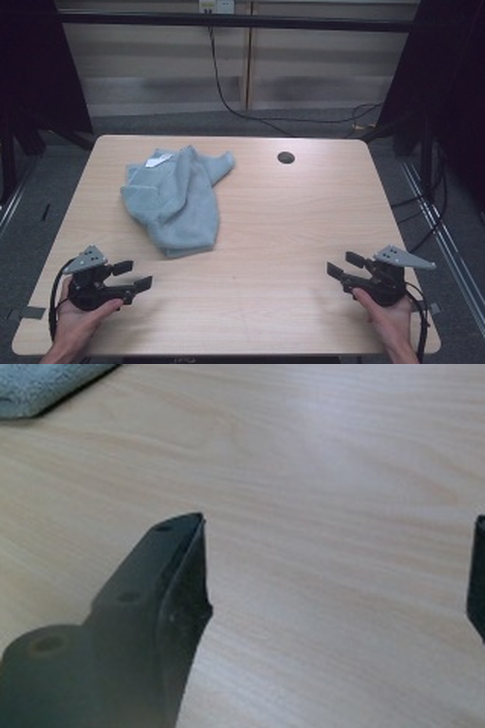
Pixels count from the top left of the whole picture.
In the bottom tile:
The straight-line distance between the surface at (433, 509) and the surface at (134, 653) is fourteen centimetres.
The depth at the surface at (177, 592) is eight centimetres.
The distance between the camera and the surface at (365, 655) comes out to fifteen centimetres.
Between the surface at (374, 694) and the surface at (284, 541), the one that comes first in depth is the surface at (374, 694).
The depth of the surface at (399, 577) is seventeen centimetres.
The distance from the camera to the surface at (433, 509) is eighteen centimetres.
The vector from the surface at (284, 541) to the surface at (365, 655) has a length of six centimetres.
